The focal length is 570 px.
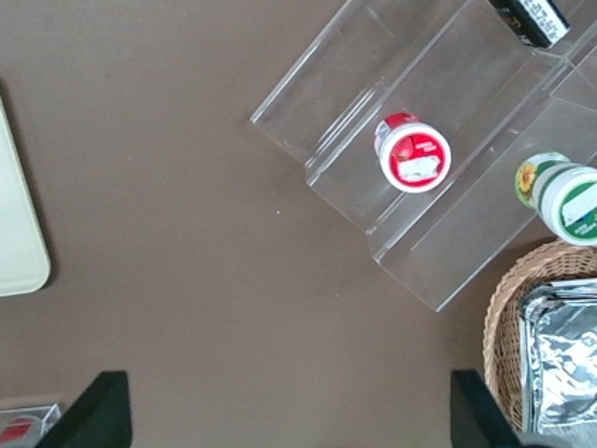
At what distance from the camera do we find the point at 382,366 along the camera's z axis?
2.298ft

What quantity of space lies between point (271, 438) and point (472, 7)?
0.56 m

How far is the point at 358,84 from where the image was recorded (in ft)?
1.90

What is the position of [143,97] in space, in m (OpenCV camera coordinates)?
(-0.161, -0.133, 0.591)

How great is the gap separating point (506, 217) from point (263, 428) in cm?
40.9

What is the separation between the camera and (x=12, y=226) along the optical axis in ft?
2.10

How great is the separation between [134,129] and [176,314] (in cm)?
22.2

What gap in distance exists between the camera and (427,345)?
69.0 centimetres

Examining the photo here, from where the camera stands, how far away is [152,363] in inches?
27.64

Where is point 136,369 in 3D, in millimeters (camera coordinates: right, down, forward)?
(-193, 173, 704)

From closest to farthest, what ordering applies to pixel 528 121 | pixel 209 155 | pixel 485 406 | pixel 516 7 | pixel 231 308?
pixel 485 406 → pixel 516 7 → pixel 528 121 → pixel 209 155 → pixel 231 308

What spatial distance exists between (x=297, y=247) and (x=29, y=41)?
13.76 inches

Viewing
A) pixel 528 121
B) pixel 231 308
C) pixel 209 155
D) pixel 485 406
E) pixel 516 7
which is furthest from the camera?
pixel 231 308

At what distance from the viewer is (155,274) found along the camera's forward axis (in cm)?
66.3

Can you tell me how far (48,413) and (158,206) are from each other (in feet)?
0.99

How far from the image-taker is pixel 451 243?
0.58 metres

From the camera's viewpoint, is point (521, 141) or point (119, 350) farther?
point (119, 350)

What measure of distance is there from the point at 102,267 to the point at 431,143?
42.9 cm

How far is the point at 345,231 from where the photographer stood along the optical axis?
2.098 ft

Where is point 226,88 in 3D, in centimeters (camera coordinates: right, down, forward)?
(-7.6, -14.2, 58.5)

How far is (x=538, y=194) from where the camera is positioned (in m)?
0.41

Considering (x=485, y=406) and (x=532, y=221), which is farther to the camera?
(x=532, y=221)

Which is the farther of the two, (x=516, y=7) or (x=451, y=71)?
(x=451, y=71)
